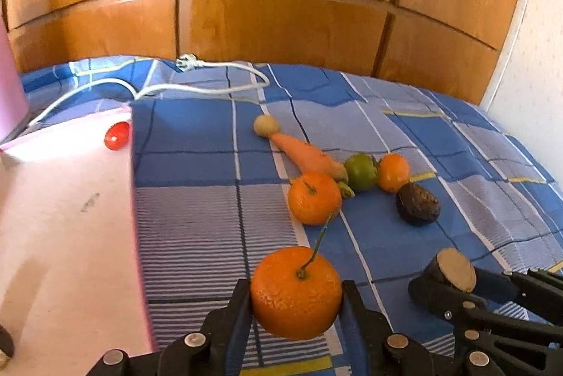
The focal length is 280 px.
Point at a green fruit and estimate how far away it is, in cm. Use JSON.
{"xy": [362, 170], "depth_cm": 22.9}
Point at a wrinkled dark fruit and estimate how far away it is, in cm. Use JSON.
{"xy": [417, 203], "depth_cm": 21.4}
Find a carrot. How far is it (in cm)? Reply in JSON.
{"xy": [306, 154], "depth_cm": 23.8}
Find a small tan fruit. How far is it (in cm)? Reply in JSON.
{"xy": [265, 124], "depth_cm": 27.3}
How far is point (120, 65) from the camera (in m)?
0.35
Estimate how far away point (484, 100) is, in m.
0.61
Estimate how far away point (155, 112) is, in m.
0.27
